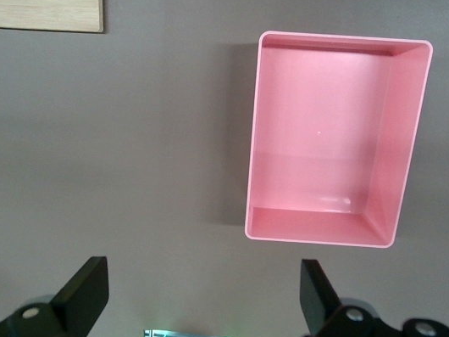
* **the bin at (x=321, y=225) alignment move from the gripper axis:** right: 0.176 m, down: 0.125 m
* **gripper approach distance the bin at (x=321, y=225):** 0.393 m
